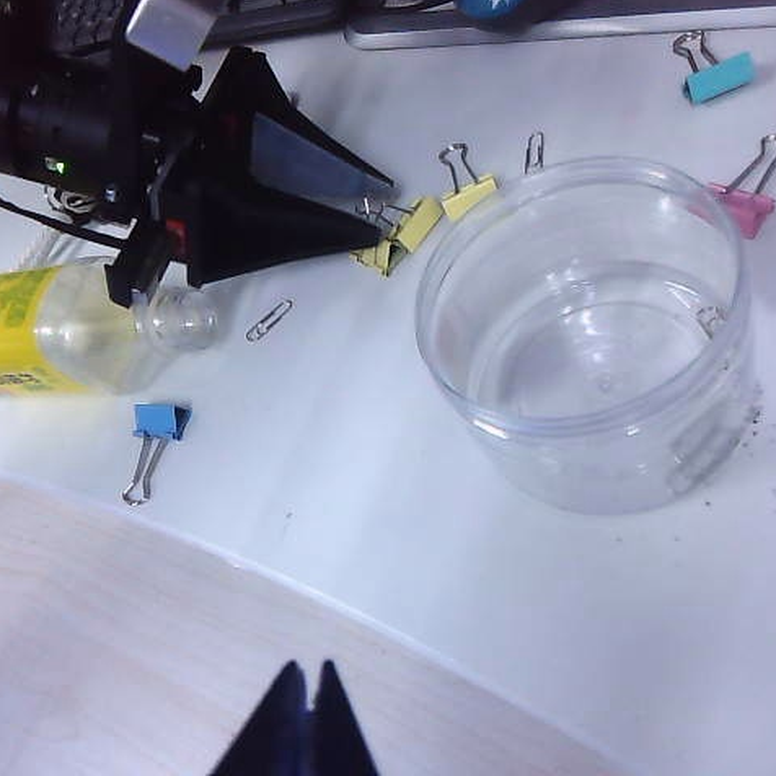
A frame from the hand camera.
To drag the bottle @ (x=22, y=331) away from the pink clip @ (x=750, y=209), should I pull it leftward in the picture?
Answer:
Yes
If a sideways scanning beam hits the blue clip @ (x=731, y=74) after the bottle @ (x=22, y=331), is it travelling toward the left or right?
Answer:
Right
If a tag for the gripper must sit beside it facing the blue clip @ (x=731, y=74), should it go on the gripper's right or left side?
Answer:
Right
